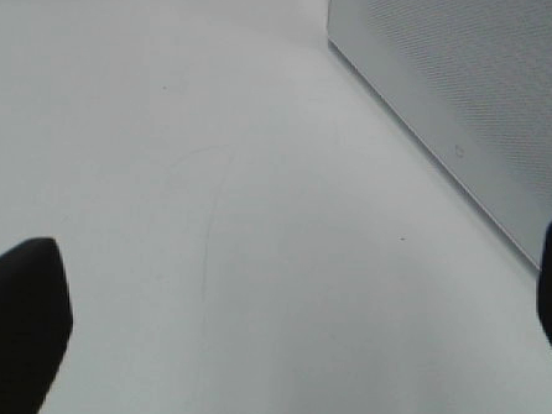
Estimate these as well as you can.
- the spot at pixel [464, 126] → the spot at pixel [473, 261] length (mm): 92
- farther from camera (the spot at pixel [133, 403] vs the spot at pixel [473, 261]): spot at pixel [473, 261]
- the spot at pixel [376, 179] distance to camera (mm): 451
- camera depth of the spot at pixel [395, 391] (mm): 363
